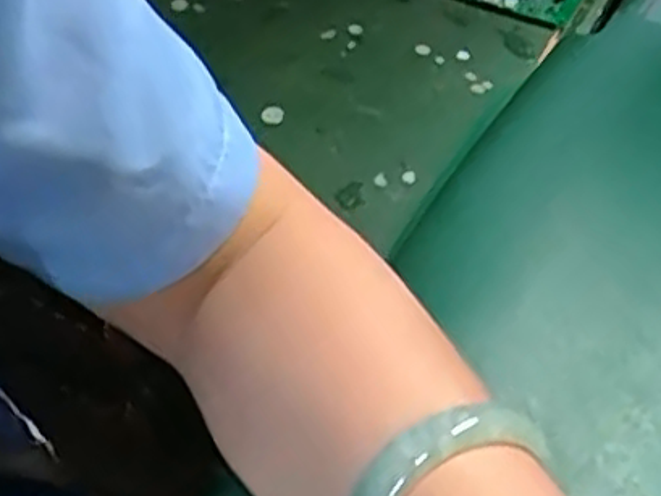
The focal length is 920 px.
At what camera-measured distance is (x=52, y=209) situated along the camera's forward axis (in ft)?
0.95

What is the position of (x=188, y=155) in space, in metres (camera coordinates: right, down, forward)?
(-0.047, -0.031, 0.310)

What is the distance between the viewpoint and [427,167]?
1.983ft

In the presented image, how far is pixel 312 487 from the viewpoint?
0.28 meters

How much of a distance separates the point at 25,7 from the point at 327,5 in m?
0.51

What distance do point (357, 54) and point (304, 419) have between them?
45.5 cm

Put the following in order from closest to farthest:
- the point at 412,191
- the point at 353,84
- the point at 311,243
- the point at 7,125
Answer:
the point at 7,125
the point at 311,243
the point at 412,191
the point at 353,84

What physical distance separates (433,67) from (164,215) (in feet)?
1.36

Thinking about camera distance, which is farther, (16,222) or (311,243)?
(311,243)

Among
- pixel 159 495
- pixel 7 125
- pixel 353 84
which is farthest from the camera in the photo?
pixel 159 495

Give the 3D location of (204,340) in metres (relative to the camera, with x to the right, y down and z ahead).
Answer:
(-0.043, 0.032, 0.324)

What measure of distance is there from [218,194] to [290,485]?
0.325 ft

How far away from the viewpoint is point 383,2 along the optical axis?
74.0cm

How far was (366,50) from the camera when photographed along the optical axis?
2.297 feet

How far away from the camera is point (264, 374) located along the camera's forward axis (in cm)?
30.4

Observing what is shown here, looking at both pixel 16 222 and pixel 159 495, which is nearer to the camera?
pixel 16 222

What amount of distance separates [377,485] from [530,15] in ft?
1.74

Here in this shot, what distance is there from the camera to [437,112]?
0.65 metres

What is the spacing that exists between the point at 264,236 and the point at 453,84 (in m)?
0.37

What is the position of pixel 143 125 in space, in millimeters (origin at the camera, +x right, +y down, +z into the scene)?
(-59, -39, 295)

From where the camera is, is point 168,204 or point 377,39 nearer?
point 168,204

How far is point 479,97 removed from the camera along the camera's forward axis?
2.204ft

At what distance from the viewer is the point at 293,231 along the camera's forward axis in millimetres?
336
